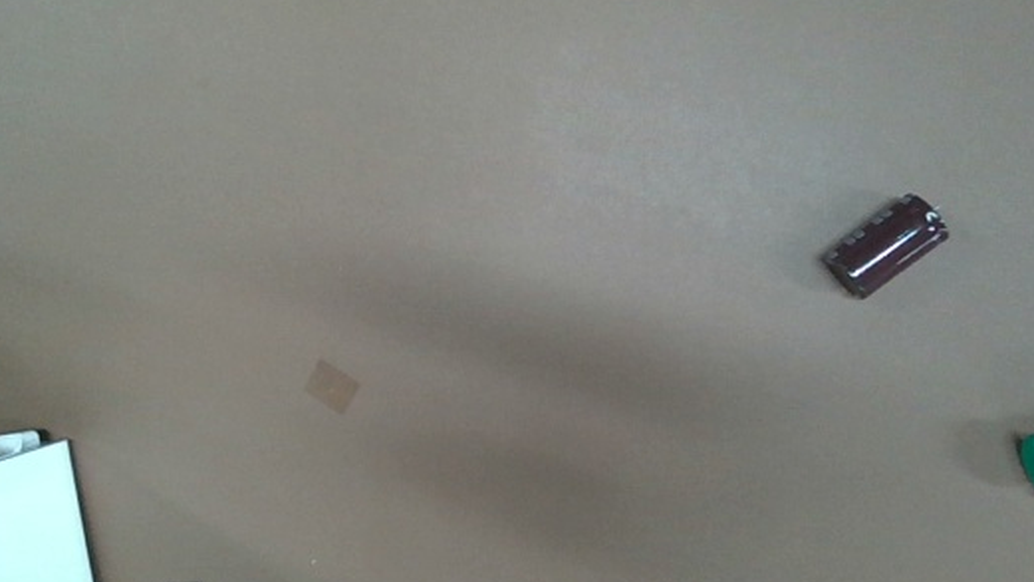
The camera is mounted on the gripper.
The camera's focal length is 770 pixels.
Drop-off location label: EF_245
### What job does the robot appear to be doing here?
No clear task is under way; a few objects are just resting on a plain surface.

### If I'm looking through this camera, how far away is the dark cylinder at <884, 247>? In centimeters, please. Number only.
38.0

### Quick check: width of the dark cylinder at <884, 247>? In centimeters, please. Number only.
3.1

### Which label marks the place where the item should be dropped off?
EF_245

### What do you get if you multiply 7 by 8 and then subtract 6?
50

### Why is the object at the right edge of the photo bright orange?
It isn't orange; it's green.

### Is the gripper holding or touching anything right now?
No gripper is visible, and nothing in view appears to be held.

